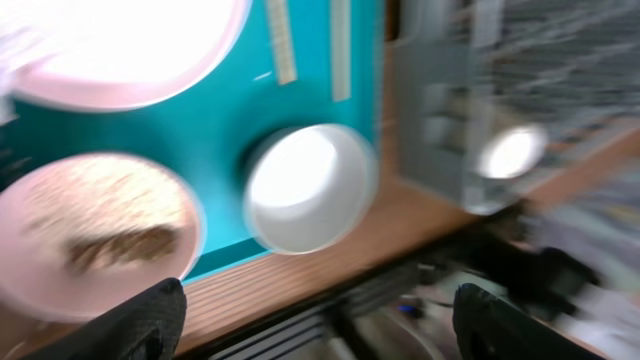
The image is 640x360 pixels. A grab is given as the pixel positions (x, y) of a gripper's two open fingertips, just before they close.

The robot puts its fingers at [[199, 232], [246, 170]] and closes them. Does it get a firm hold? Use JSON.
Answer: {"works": false, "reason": "finger_hits_object"}

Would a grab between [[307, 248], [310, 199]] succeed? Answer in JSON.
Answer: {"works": true}

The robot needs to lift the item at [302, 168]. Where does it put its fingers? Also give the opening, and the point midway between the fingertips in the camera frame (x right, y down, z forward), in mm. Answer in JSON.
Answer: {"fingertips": [[278, 258], [296, 202]], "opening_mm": 61, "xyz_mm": [-33, 48, 314]}

